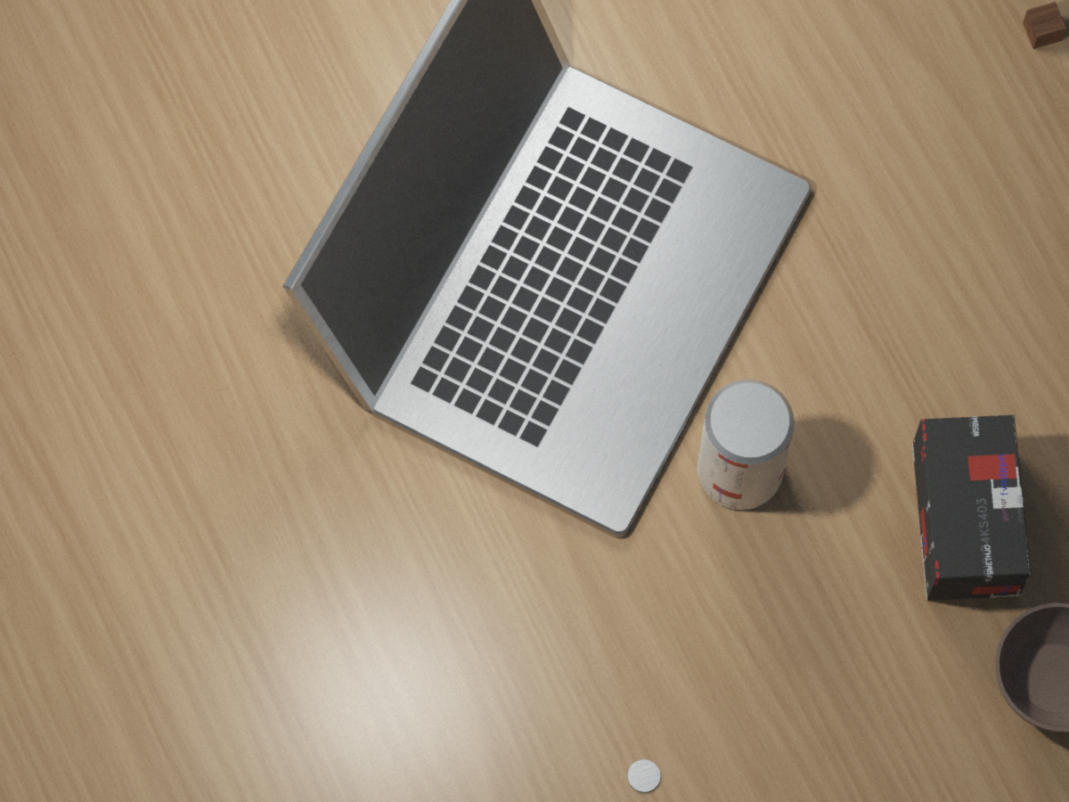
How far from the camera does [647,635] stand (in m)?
2.58

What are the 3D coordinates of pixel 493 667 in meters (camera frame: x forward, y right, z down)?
(2.575, -0.031, 0.201)

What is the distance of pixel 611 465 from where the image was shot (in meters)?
2.61

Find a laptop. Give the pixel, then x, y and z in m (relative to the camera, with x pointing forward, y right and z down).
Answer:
(539,264), at (2.667, 0.004, -0.107)

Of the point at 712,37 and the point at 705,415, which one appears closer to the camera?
the point at 705,415

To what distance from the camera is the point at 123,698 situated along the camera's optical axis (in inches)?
101.02

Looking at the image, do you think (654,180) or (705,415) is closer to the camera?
(705,415)

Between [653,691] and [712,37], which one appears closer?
[653,691]

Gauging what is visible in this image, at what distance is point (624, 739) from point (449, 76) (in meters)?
0.51

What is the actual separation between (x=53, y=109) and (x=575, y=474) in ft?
1.69

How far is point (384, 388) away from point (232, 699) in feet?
0.88

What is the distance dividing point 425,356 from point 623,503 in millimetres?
193

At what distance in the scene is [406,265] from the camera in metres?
2.60

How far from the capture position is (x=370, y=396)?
2617 millimetres

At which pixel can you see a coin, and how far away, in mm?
[643,775], 2546 mm

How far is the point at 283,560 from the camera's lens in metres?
2.60

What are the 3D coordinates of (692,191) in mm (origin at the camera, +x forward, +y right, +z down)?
(2688, 124, -165)

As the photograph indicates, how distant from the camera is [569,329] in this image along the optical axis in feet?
8.69

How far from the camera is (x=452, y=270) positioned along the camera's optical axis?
2666 millimetres
